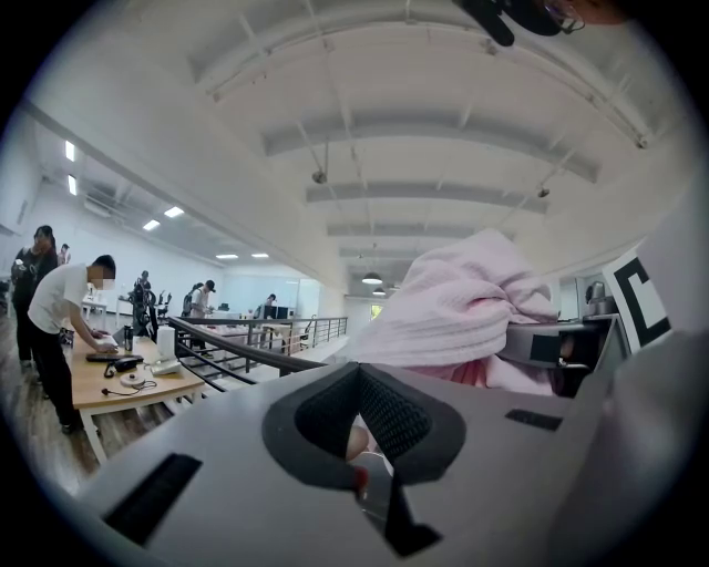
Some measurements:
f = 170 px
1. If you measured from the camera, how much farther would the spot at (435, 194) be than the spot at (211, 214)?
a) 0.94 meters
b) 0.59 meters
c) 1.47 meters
c
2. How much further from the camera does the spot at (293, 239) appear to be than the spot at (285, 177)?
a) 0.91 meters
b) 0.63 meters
b
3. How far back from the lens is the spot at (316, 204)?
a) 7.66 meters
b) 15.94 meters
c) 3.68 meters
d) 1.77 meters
c
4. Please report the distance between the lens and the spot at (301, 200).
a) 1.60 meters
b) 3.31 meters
b
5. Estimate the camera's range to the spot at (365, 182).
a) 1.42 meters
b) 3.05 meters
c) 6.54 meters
b
